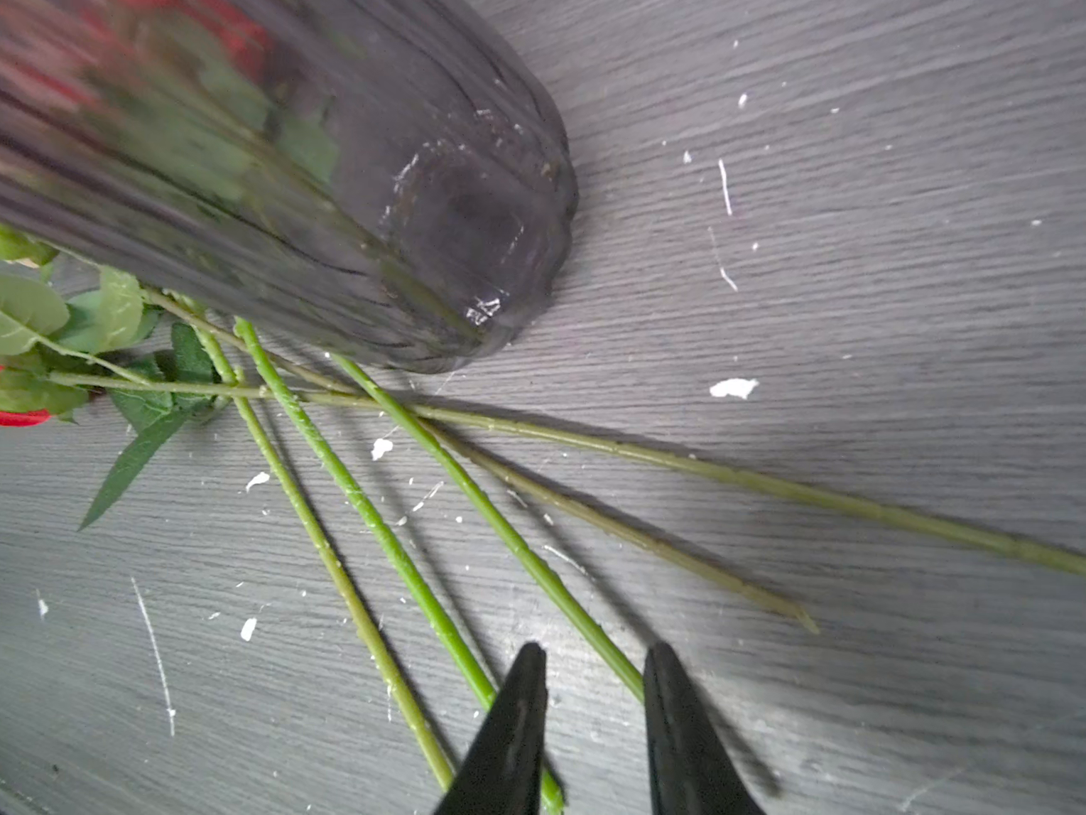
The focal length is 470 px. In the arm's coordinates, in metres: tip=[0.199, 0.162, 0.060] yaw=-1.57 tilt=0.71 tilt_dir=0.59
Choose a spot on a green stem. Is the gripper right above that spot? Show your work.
Green stem: at (422, 594)
Spot straight below the gripper: (673, 593)
Error right in the picture ≈ -0.085 m
Error up in the picture ≈ -0.006 m
Picture right, in the arm's axes = (cos(yaw), sin(yaw)) = (cos(-1.57), sin(-1.57)) = (0.001, -1.000)
Picture up, in the arm's axes = (-sin(yaw), cos(yaw)) = (1.000, 0.001)
Move = error right · picture right + error up · picture up = -0.085 · (0.001, -1.000) + (-0.006) · (1.000, 0.001) = (-0.006, 0.085) m
New position = tip + move = (0.199, 0.162) + (-0.006, 0.085) = (0.193, 0.247) m
Distance to move = √((-0.006)² + 0.085²) = 0.085 m
Lined up (within 0.02 m)? 0.085 ≥ 0.02, so no
